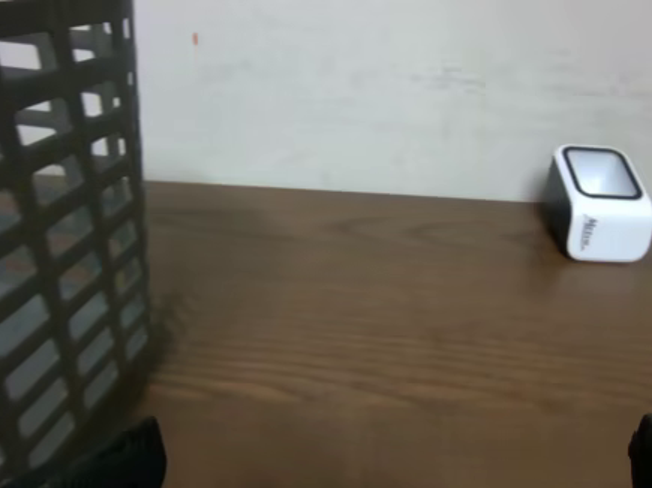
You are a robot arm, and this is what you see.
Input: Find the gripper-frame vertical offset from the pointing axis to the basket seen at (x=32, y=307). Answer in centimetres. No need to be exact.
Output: down: 3 centimetres
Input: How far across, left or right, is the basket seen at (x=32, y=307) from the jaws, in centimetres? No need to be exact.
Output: left: 15 centimetres
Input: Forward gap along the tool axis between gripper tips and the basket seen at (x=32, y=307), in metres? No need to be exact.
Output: 0.10 metres
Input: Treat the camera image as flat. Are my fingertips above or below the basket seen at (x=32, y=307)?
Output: below
